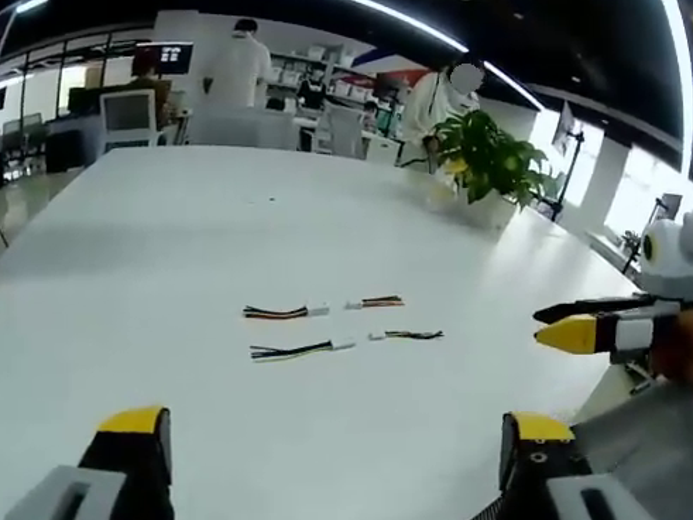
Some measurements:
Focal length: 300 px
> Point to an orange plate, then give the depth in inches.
I can't answer that: there isn't an orange plate in the photo.
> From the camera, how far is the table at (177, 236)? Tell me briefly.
The distance between the lens and the table at (177, 236) is 15.1 in.
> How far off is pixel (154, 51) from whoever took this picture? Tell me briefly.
Pixel (154, 51) appears at a camera distance of 75.9 in.
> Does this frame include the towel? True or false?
false
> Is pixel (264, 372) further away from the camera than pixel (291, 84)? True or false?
false
